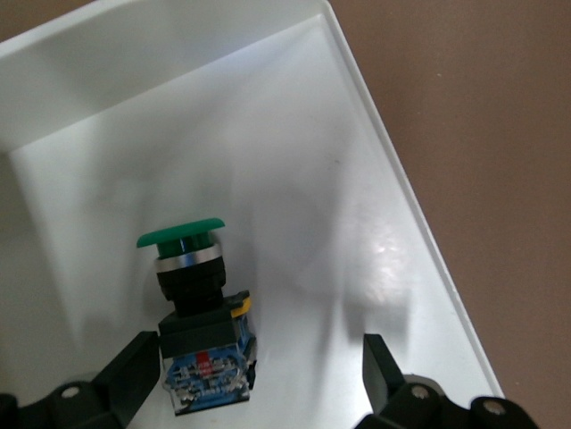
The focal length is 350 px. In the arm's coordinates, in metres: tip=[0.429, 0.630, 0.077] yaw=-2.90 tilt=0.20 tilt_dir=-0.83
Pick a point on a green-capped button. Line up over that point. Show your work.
Green-capped button: at (179, 240)
Spot straight below the gripper: (266, 339)
Gap right in the image: about -0.035 m
Gap up in the image: about 0.049 m
Image right, in the arm's axes = (cos(yaw), sin(yaw)) = (cos(-2.90), sin(-2.90)) = (-0.971, -0.239)
Image up, in the arm's axes = (-sin(yaw), cos(yaw)) = (0.239, -0.971)
Move = gap right * image right + gap up * image up = -0.035 * (-0.971, -0.239) + 0.049 * (0.239, -0.971) = (0.046, -0.039) m
Goal = tip + move = (0.429, 0.630) + (0.046, -0.039) = (0.475, 0.591) m
Length of the move = sqrt(0.046^2 + (-0.039)^2) = 0.060 m
Lined up already (within 0.02 m)? 0.060 >= 0.02, so no
